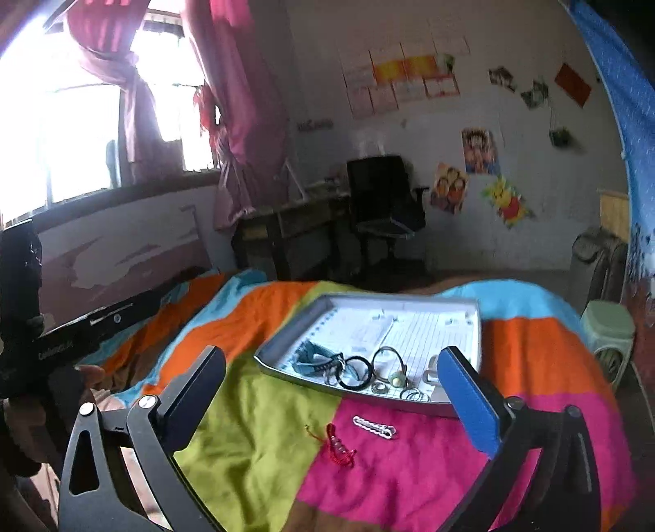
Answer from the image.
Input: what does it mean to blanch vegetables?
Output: boil briefly, then chill in ice water
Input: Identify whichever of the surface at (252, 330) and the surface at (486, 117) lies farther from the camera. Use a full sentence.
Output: Between the surface at (252, 330) and the surface at (486, 117), the greater distance from the camera belongs to the surface at (486, 117).
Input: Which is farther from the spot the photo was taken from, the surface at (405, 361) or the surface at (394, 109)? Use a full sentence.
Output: For the surface at (405, 361) versus the surface at (394, 109), the deeper object is the surface at (394, 109).
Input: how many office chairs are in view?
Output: There is one office chair.
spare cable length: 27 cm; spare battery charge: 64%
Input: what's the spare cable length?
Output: 27 cm
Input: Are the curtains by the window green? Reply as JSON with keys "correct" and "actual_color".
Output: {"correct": false, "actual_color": "pink"}
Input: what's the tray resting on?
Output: a colourful bedspread
